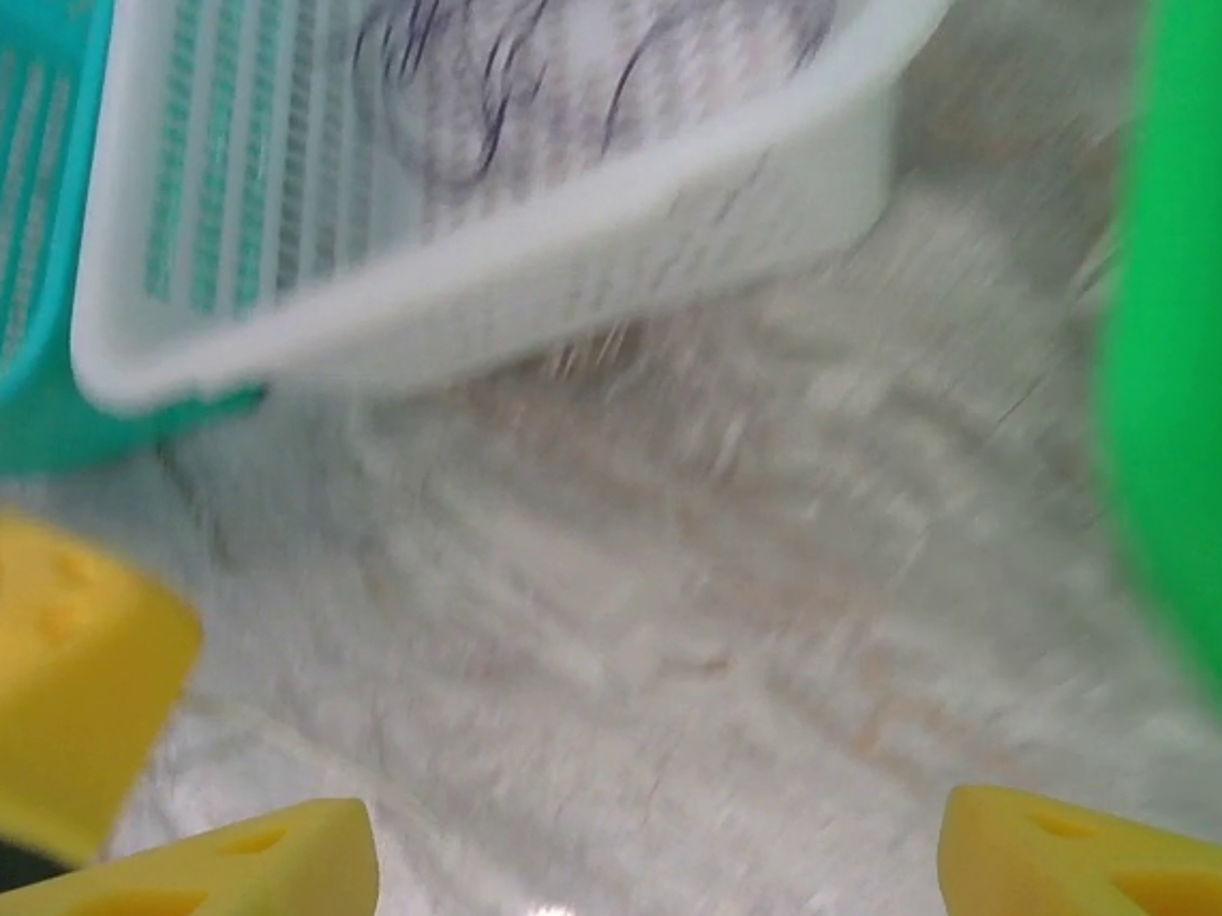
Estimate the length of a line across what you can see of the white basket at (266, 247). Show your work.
Physical span ≈ 24.5 cm
Edges: (88, 205), (882, 205)
Span in the image = 882 - 88 = 794 px
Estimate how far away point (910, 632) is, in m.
0.22
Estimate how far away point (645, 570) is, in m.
0.26
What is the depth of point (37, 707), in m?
0.11
